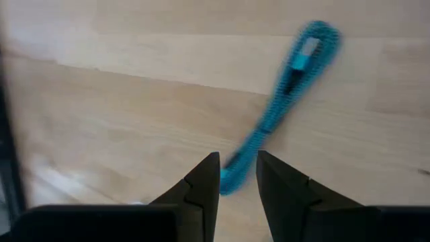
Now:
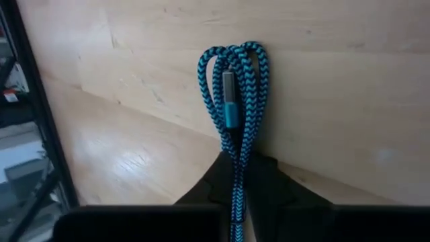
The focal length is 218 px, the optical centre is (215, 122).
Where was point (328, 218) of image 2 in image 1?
on the gripper
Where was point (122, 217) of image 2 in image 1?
on the gripper
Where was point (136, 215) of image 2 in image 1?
on the gripper
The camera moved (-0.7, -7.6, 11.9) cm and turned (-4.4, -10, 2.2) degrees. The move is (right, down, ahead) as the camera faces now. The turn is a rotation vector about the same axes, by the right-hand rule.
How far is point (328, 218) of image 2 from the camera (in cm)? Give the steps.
Match in image 1: it moves with the camera, so can't triangulate
Depth by eye: about 3.7 cm
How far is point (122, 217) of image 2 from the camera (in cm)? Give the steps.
Match in image 1: it moves with the camera, so can't triangulate
Depth by eye: about 3.5 cm
